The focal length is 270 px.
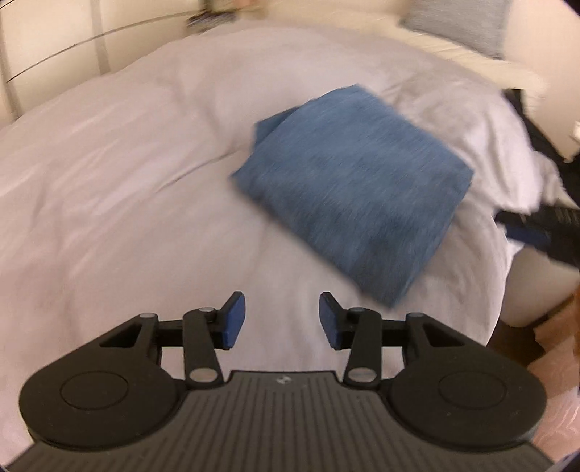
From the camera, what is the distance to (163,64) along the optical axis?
1.962 ft

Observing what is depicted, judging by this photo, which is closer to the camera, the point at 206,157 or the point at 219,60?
the point at 206,157

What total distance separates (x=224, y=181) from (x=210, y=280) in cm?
14.2

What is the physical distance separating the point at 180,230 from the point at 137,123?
312 millimetres

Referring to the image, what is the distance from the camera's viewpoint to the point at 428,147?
28.4cm

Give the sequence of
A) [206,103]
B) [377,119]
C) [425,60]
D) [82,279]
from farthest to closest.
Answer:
[425,60]
[206,103]
[377,119]
[82,279]

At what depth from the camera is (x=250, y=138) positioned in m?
0.395

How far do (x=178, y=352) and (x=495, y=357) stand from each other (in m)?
0.189

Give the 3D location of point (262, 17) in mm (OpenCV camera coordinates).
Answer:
(-125, -1094, 1062)

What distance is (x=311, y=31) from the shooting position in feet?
2.297

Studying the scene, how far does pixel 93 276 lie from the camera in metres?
0.223

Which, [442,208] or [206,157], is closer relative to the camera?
[442,208]

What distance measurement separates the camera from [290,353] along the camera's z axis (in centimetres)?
17.9

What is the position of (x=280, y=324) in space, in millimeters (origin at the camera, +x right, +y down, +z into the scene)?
(-5, 70, 197)

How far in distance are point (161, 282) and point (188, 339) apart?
168mm

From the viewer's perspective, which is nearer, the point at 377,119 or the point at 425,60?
the point at 377,119

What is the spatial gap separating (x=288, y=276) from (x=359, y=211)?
8.7 centimetres

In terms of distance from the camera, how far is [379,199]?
0.811ft

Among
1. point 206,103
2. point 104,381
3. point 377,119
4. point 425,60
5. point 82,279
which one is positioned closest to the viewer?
point 104,381

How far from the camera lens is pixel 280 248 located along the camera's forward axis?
0.828ft

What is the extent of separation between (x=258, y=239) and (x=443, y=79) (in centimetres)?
62.5

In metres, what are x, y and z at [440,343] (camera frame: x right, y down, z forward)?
(0.052, 0.037, 0.075)

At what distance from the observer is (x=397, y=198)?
248 mm
